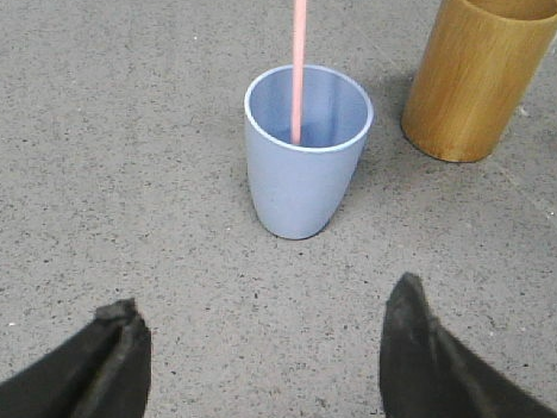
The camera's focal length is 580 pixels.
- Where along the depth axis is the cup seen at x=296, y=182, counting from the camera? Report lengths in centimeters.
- Close to 35.5 cm.
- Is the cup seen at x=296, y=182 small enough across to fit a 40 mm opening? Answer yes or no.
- No
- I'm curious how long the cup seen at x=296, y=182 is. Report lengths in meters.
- That's around 0.116 m.
